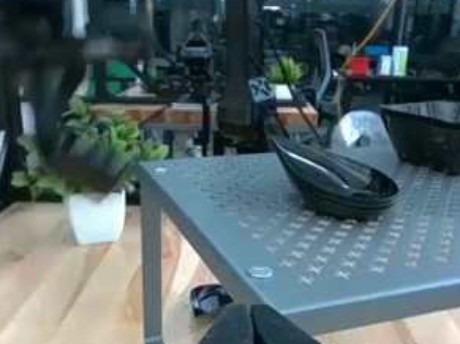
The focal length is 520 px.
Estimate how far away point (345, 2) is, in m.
3.875
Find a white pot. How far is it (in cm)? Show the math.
Pixel: (95, 210)
Endpoints: (70, 220), (123, 216)
Apparent span = √((123 - 70)² + (220 - 216)²) = 53 px
Actual span ≈ 6.1 cm
Depth = focal length × actual span / apparent span = 520 × 6.1 / 53 = 59.8 cm
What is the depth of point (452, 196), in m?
0.298
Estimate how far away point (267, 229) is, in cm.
24.4
